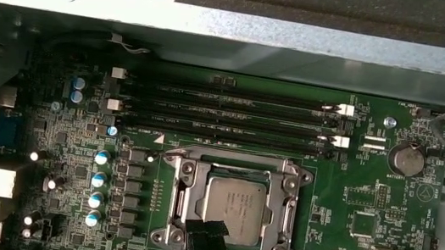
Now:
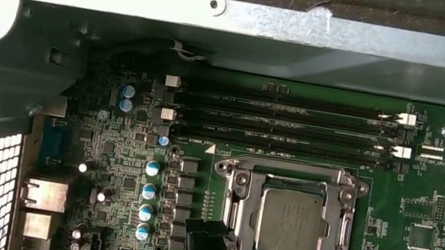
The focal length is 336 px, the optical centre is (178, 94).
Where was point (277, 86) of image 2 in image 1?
[224, 78]
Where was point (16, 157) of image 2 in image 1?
out of view
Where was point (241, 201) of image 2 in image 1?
[188, 189]
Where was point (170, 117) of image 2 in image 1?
[116, 108]
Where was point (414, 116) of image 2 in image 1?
[352, 107]
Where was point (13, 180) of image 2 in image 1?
out of view
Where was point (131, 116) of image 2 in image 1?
[83, 107]
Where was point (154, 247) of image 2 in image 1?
[105, 233]
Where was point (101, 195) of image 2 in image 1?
[51, 182]
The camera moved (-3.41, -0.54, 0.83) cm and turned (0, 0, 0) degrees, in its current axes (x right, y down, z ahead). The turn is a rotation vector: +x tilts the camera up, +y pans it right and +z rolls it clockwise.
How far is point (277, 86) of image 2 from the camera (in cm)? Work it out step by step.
Same point in image 1: (224, 78)
Lens distortion: small
Corrected for the turn = (224, 78) rotated by (0, 0, 0) degrees = (224, 78)
Parallax in x = 224 - 277 = -53 px
Pixels from centre = 224 - 178 = 46 px
Depth = (focal length · move right - pixels from centre · move ahead) / parallax = (336 · (-3.41) - 46 · 0.83) / (-53) = (-1145.76 - 38.18) / (-53) = -1183.94 / (-53) = 22.3 cm
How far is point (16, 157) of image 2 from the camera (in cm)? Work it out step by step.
Same point in image 1: out of view, so can't triangulate
Depth by eye ≈ 17.9 cm
